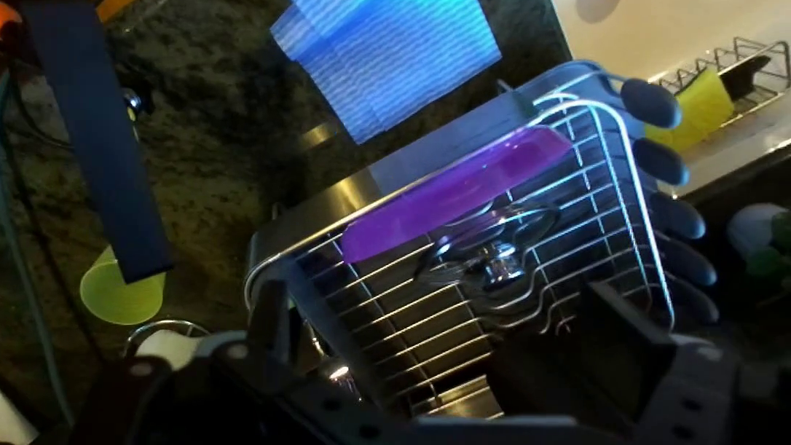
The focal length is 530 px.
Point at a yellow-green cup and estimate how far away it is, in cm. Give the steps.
Position in the image: (122, 303)
Endpoints: (85, 272), (159, 309)
Size in pixels = sqrt((159 - 85)^2 + (309 - 272)^2) = 83 px
Physical size: about 7.7 cm
Depth = focal length * physical size / size in pixels = 530 * 7.7 / 83 = 49.2 cm
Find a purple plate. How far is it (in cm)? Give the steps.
Position in the image: (514, 157)
Endpoints: (343, 253), (558, 134)
Size in pixels = sqrt((558 - 343)^2 + (253 - 134)^2) = 246 px
Physical size: about 16.4 cm
Depth = focal length * physical size / size in pixels = 530 * 16.4 / 246 = 35.3 cm
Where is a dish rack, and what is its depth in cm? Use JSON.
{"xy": [414, 332], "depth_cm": 61.9}
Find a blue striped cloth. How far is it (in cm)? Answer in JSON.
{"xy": [387, 39], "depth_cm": 48.1}
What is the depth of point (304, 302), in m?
0.477
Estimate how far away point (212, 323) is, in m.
0.649
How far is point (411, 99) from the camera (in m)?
0.514
